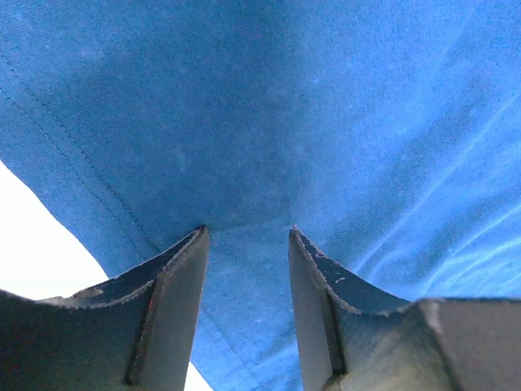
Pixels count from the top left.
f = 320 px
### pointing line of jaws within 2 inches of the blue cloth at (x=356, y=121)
No.

